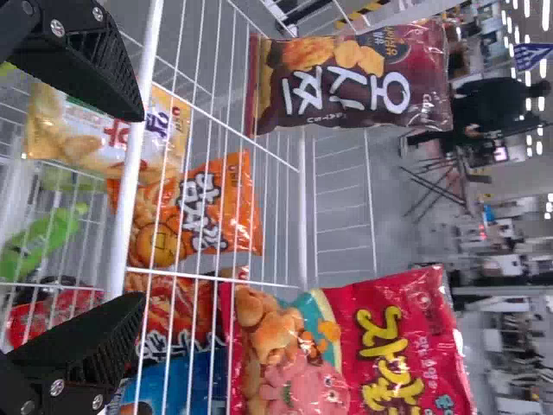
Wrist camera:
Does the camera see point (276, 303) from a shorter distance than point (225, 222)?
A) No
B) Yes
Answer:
B) Yes
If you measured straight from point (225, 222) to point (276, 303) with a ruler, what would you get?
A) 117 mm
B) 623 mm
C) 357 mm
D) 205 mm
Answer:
D) 205 mm
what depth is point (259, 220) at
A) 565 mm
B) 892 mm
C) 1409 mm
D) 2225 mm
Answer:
A) 565 mm
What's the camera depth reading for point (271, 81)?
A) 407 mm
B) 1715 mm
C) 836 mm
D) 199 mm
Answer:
A) 407 mm
